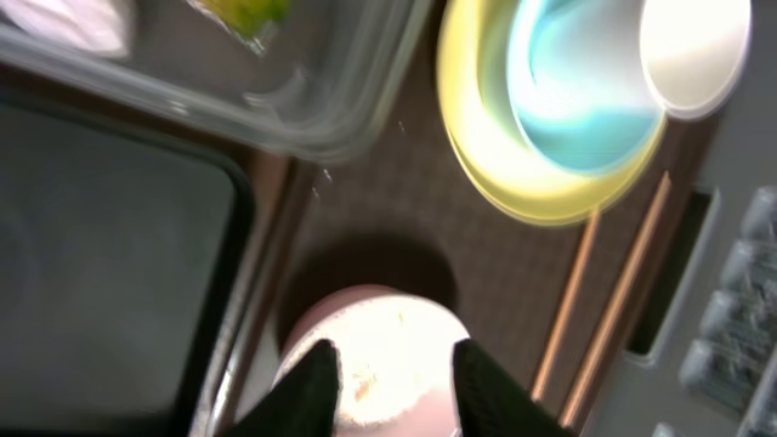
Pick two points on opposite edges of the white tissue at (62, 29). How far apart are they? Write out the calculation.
Physical size ≈ 3.9 cm
Opposite edges: (23, 29), (130, 29)
Size in the image = 130 - 23 = 107 px
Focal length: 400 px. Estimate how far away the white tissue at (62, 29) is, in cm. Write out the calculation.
Distance = focal length · physical size / size in the image = 400 · 3.9 / 107 = 14.6 cm
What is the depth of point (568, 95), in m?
0.224
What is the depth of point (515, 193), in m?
0.261
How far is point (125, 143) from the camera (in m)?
0.187
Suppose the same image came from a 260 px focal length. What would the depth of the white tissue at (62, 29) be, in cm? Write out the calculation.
Distance = focal length · physical size / size in the image = 260 · 3.9 / 107 = 9.5 cm
